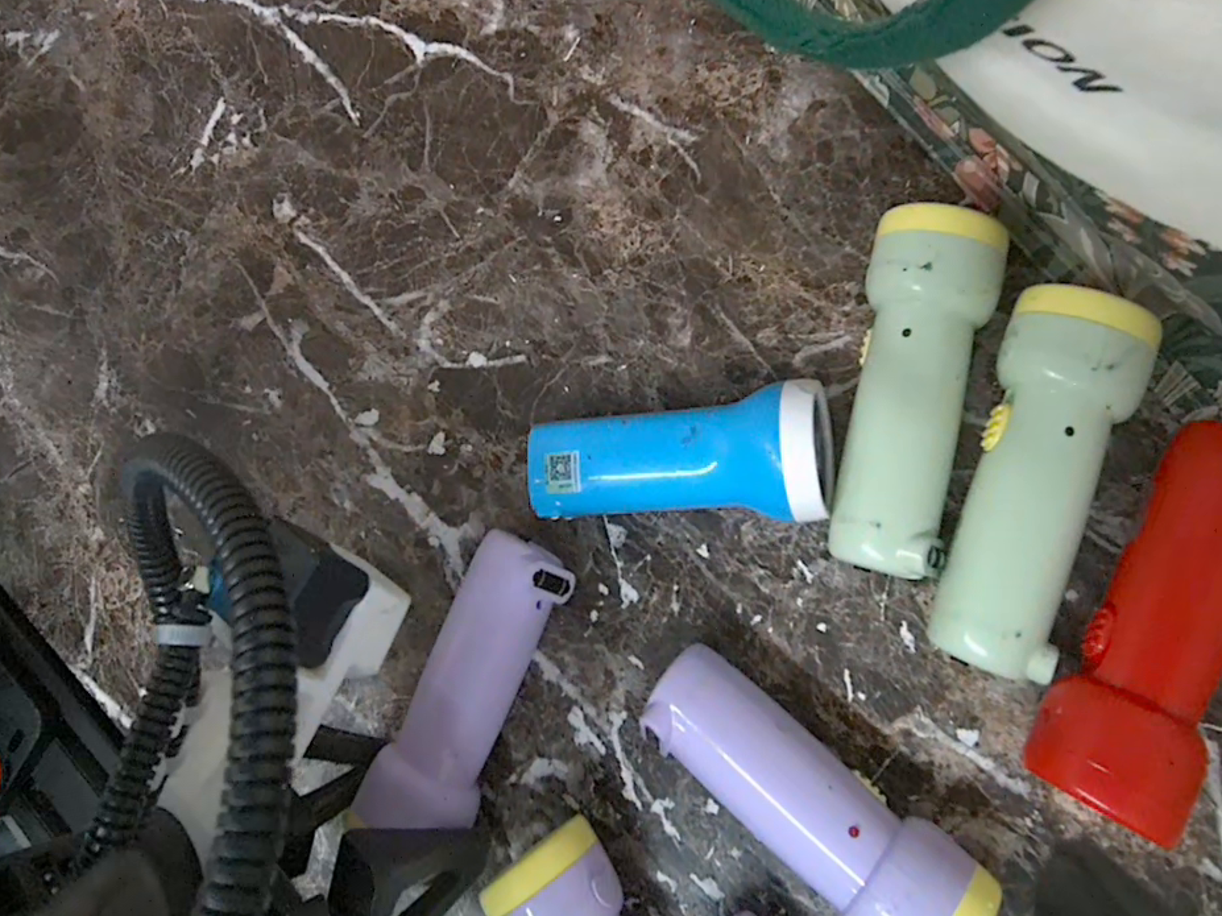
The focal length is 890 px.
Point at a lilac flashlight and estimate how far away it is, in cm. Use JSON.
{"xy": [914, 896], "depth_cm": 26.8}
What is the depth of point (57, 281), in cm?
48.9
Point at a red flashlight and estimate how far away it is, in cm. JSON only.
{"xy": [1117, 747], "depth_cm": 26.2}
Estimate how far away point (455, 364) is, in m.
0.403
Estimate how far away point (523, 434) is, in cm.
38.6
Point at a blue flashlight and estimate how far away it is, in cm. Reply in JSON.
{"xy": [729, 456], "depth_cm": 31.6}
